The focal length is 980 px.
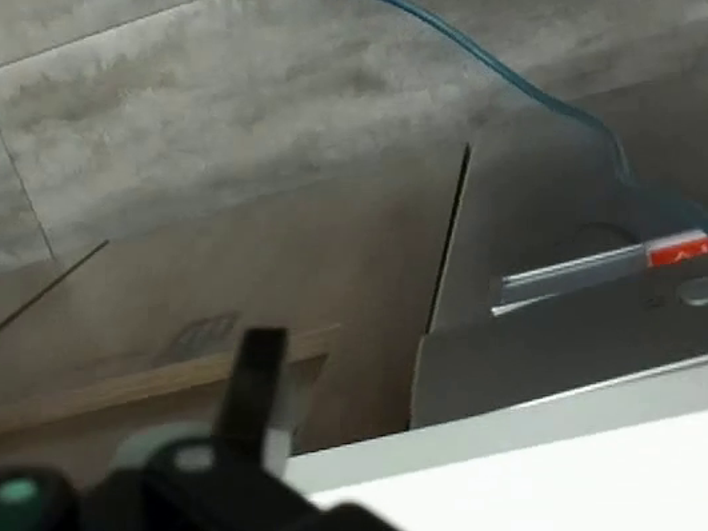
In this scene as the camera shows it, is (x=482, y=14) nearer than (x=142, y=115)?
Yes

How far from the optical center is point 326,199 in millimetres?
1062

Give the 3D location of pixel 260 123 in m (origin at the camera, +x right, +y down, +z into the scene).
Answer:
(-0.117, -0.178, 1.229)

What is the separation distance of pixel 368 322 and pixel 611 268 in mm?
171

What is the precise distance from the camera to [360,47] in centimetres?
117.4

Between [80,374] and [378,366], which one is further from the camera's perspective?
[80,374]

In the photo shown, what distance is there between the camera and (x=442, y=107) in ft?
3.871

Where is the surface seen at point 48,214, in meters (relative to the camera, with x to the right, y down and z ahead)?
(-0.410, -0.069, 1.323)

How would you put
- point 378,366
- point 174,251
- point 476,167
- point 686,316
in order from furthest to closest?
1. point 174,251
2. point 476,167
3. point 378,366
4. point 686,316

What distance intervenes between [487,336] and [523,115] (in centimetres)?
69.3

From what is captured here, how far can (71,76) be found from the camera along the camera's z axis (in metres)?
1.252

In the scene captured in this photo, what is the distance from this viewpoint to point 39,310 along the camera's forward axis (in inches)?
39.77

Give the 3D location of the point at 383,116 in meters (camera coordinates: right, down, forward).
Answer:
(0.036, -0.182, 1.197)

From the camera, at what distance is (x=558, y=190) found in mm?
747

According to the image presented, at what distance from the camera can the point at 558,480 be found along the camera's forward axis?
0.388m

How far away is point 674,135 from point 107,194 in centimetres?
76.3

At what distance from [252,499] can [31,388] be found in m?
0.680

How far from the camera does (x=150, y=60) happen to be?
1.228 metres

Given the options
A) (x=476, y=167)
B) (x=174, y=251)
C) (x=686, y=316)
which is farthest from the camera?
(x=174, y=251)

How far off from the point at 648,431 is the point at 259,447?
284 millimetres

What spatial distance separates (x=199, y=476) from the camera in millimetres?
112

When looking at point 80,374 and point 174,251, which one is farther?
point 174,251

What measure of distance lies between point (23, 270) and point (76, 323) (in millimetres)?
397
